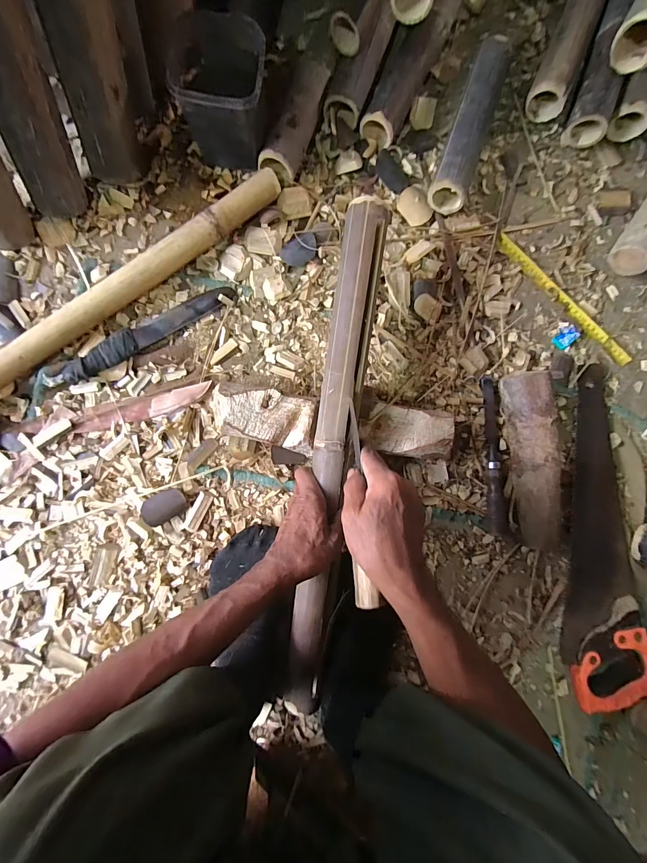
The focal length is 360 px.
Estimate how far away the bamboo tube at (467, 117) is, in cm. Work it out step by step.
Edges: (502, 36), (439, 213)
Physical span: about 29.3 cm
Span in the image = sqrt((502 - 439)^2 + (213 - 36)^2) = 188 px
Distance = focal length * physical span / span in the image = 360 * 29.3 / 188 = 56.1 cm
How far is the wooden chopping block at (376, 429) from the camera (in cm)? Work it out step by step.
Edges: (212, 415), (454, 436)
Physical span: about 34.5 cm
Span in the image = sqrt((454 - 212)^2 + (436 - 415)^2) = 243 px
Distance = focal length * physical span / span in the image = 360 * 34.5 / 243 = 51.1 cm
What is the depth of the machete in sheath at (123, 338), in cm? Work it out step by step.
Edges: (41, 383), (234, 291)
Physical span: about 30.8 cm
Span in the image = sqrt((234 - 41)^2 + (383 - 291)^2) = 214 px
Distance = focal length * physical span / span in the image = 360 * 30.8 / 214 = 51.8 cm
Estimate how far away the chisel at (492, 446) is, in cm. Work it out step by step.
Edges: (485, 376), (499, 537)
Physical span: about 24.8 cm
Span in the image = sqrt((499 - 485)^2 + (537 - 376)^2) = 162 px
Distance = focal length * physical span / span in the image = 360 * 24.8 / 162 = 55.1 cm
